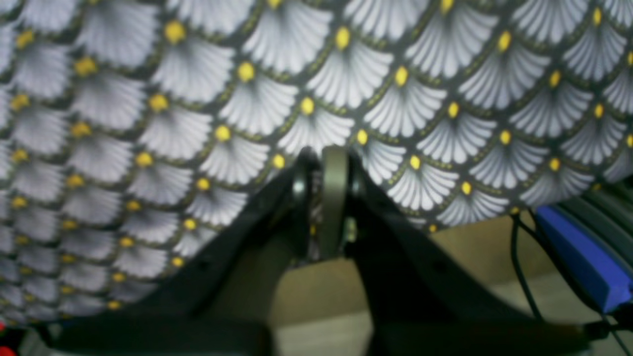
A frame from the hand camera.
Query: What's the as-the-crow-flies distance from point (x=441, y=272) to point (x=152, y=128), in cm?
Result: approximately 11.6 centimeters
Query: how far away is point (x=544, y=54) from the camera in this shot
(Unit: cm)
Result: approximately 9.7 centimeters
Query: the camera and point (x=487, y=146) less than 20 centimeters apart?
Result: yes
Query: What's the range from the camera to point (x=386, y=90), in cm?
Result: approximately 10.4 centimeters
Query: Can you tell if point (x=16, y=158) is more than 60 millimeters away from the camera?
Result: yes
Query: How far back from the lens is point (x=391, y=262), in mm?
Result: approximately 73 millimeters
